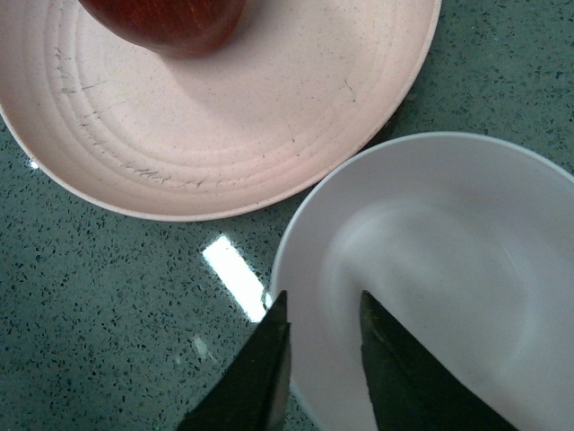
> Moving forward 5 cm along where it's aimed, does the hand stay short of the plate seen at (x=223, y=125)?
Yes.
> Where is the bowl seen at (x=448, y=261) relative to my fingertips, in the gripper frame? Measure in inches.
Using the gripper's own axes, the move from the fingertips to the bowl seen at (x=448, y=261) is 2.5 in to the right, 1.1 in down and 2.1 in forward.
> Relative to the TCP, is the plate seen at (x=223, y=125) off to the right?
No.
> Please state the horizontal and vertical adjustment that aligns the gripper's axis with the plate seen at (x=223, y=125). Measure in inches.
Move 1.6 in to the left and 0.8 in up.
